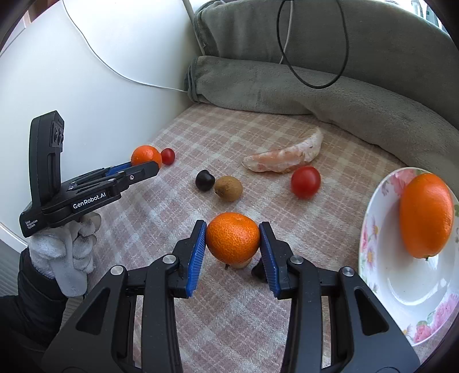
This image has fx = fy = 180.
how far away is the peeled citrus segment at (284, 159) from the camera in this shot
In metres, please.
about 0.186 metres
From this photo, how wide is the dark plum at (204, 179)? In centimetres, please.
about 2.4 centimetres
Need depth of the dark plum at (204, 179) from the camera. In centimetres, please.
about 20.6 centimetres
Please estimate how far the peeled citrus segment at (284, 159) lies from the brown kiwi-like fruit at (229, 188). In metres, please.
about 0.068 metres
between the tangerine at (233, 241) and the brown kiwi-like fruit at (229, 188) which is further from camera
the brown kiwi-like fruit
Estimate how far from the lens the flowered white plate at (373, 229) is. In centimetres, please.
about 10.7 centimetres
